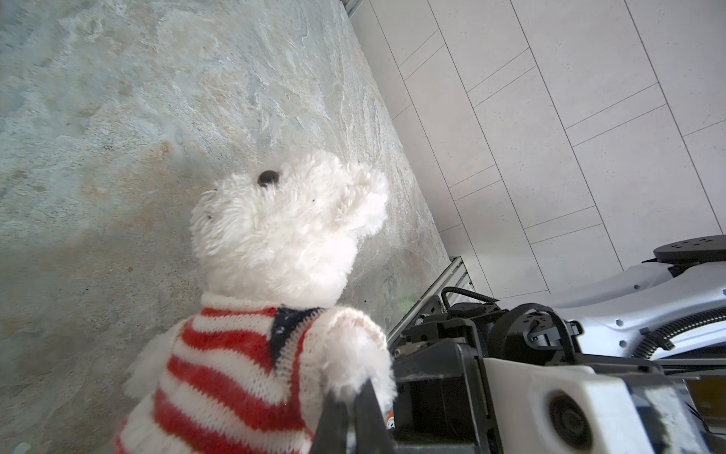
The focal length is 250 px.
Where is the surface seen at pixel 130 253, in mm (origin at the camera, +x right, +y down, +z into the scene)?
(-191, 9, 221)

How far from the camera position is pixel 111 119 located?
0.239 meters

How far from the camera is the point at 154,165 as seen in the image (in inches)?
9.98

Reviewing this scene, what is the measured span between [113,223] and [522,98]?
2.362ft

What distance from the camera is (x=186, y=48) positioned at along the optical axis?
316mm

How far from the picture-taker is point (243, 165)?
32.4 cm

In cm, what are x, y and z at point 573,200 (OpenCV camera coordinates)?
(47.9, -8.3, 54.2)

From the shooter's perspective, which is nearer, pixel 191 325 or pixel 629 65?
pixel 191 325

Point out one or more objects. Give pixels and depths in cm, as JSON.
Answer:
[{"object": "striped sweater", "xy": [220, 365], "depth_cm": 10.9}]

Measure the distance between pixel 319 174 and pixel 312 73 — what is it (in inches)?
16.02

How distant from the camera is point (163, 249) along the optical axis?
9.39 inches

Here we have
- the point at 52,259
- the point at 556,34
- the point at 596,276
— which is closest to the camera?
the point at 52,259

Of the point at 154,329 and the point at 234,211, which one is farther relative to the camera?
the point at 154,329

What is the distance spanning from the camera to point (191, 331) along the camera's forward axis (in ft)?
0.416

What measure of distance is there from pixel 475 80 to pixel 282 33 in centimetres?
43.7

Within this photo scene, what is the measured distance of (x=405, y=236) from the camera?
547 mm

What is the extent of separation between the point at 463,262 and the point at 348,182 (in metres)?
0.639

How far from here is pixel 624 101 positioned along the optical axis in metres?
0.464
